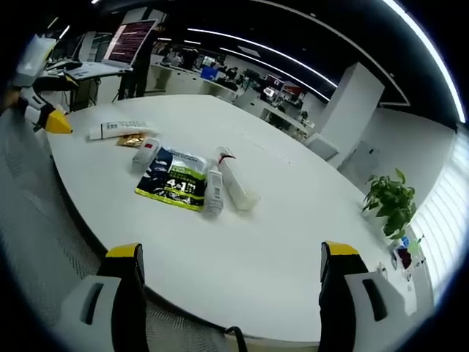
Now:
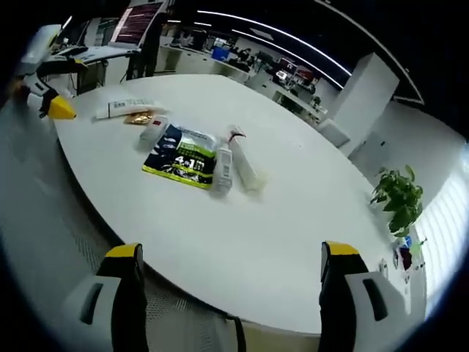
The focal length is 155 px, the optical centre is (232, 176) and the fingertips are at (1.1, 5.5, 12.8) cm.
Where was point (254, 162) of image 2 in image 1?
[244, 181]
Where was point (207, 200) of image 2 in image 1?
[199, 222]
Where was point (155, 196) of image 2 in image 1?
[148, 218]
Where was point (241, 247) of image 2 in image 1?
[235, 265]
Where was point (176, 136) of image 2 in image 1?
[168, 158]
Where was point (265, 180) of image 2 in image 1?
[256, 199]
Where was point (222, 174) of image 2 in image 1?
[213, 196]
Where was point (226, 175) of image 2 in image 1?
[216, 197]
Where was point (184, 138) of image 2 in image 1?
[175, 161]
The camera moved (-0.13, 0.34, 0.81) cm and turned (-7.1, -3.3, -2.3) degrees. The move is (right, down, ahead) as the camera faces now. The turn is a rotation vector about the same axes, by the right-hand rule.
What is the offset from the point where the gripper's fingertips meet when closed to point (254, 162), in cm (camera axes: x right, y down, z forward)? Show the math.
In image 1: (244, 181)
Lens distortion: small
Without the rotation = (244, 181) rotated by (7.1, 3.3, 2.3) degrees = (253, 162)
Parallax in x = 253 - 254 = -1 px, too small to triangulate
Depth by eye: about 27.8 cm
Right of the camera: about 4.1 cm
Down from the camera: about -2.5 cm
Offset = (right, down, depth) - fingertips = (4.1, -2.5, 27.8) - (1.1, 5.5, 12.8) = (3.0, -8.0, 15.0) cm
Between the fingers? no
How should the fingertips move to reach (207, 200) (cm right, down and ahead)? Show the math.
In image 1: (199, 222)
Lens distortion: small
Without the rotation = (199, 222) rotated by (7.1, 3.3, 2.3) degrees = (208, 200)
Parallax in x = 208 - 207 = 1 px, too small to triangulate
Depth by eye: about 23.1 cm
Right of the camera = (x - centre x) * depth / focal length = (207 - 232) * 23.1 / 155 = -3.7 cm
Down from the camera = (y - centre y) * depth / focal length = (200 - 176) * 23.1 / 155 = 3.6 cm
Offset = (right, down, depth) - fingertips = (-3.7, 3.6, 23.1) - (1.1, 5.5, 12.8) = (-4.8, -1.9, 10.3) cm
Between the fingers? no
